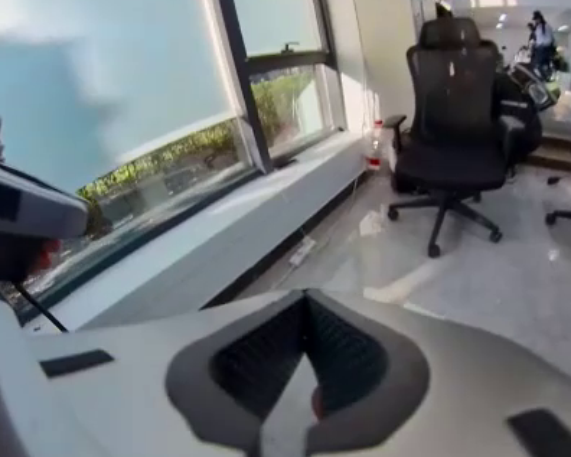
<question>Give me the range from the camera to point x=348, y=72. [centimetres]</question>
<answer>Approx. 133.8 cm.</answer>
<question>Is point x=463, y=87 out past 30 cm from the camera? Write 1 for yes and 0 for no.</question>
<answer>1</answer>
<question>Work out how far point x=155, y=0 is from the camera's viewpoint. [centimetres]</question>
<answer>Approx. 60.6 cm.</answer>
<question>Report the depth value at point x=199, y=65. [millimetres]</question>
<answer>Approx. 903 mm.</answer>
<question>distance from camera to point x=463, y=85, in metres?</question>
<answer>Approx. 0.729 m.</answer>
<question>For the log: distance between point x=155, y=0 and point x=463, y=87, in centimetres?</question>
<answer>Approx. 162.8 cm.</answer>
